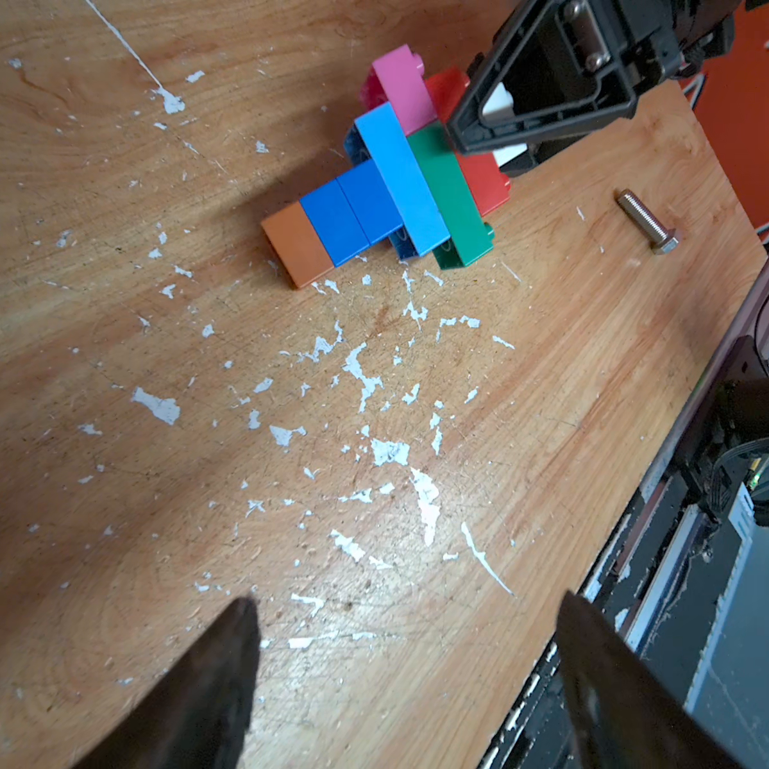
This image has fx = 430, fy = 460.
side offset from the gripper to the small blue brick at (329, 212) (centimetres): 3.6 to the left
the green brick at (470, 244) horizontal offset from tool tip (centimetres): 3.7 to the right
forward distance from the fingertips along the approach axis to the green brick at (470, 244) (centimetres): 17.4
jaw tips to the small blue brick at (329, 212) forward along the gripper's axis (centimetres): 15.9
